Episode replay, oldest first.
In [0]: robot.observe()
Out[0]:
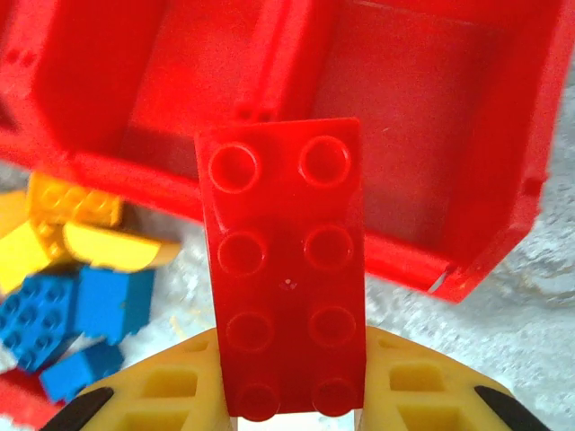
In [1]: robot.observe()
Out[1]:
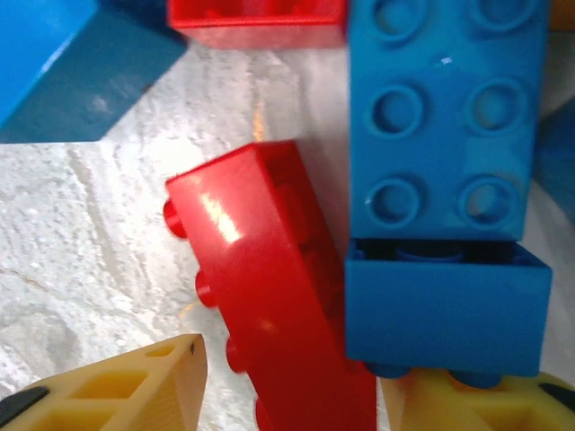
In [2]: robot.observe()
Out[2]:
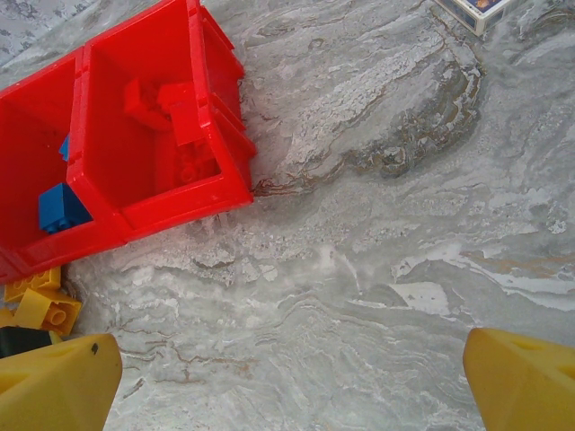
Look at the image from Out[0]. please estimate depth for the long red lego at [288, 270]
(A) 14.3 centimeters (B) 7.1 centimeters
(B) 7.1 centimeters
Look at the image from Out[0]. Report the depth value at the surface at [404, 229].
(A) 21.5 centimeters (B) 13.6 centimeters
(A) 21.5 centimeters
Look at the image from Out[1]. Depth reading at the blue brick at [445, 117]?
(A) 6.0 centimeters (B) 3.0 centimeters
(A) 6.0 centimeters
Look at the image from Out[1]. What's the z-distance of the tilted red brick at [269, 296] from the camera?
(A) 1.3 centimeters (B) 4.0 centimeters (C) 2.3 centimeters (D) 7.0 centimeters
(D) 7.0 centimeters
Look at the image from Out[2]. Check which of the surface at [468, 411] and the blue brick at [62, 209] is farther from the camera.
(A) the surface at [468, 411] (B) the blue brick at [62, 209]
(B) the blue brick at [62, 209]
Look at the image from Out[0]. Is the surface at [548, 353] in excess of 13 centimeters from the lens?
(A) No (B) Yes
(B) Yes
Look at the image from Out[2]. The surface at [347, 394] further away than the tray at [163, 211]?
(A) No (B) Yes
(A) No
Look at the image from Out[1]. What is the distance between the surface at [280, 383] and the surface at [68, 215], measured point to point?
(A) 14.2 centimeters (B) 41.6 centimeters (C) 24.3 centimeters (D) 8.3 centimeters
(D) 8.3 centimeters
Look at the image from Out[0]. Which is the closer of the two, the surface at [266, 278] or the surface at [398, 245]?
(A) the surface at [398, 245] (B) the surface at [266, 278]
(B) the surface at [266, 278]
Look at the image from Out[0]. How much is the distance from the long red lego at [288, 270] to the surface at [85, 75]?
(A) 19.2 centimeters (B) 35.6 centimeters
(A) 19.2 centimeters
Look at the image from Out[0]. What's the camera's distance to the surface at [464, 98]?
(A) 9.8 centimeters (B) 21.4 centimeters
(B) 21.4 centimeters
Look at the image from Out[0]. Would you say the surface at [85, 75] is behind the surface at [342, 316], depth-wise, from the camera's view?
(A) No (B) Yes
(B) Yes
